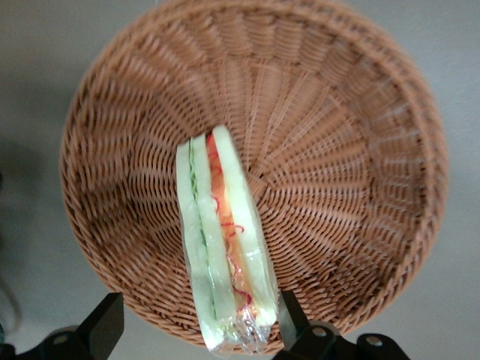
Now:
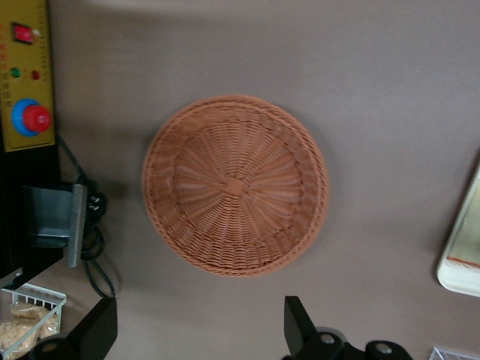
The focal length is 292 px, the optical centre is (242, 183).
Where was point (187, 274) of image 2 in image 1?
[138, 319]
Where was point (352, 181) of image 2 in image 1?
[456, 207]
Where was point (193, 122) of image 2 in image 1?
[186, 46]
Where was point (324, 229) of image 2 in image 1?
hidden
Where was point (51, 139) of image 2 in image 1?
out of view
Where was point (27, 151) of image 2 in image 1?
out of view
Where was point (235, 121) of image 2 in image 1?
[270, 62]
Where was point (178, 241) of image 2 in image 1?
[125, 273]
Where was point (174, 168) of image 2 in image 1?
[134, 136]
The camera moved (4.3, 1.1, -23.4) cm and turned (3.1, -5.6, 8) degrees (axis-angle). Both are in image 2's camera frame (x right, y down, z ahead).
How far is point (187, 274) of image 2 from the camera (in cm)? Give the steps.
Same point in image 1: (138, 319)
Lens distortion: small
Without the rotation = (138, 319) rotated by (-3.1, 5.6, -8) degrees = (187, 346)
Disparity in y = 346 - 274 = 72 px
Pixels from centre = 346 - 183 = 163 px
Depth = (focal length · move down - pixels from centre · move ahead) / disparity = (292 · 1.1 - 163 · (-23.4)) / 72 = (321.2 - (-3814.2)) / 72 = 4135.4 / 72 = 57.4 cm
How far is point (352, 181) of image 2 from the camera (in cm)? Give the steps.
Same point in image 1: (456, 207)
Lens distortion: small
Without the rotation = (456, 207) rotated by (-3.1, 5.6, -8) degrees = (507, 191)
Disparity in x = 507 - 352 = 155 px
Pixels from centre = 507 - 242 = 265 px
Depth = (focal length · move right - pixels from centre · move ahead) / disparity = (292 · 4.3 - 265 · (-23.4)) / 155 = (1255.6 - (-6201)) / 155 = 7456.6 / 155 = 48.1 cm
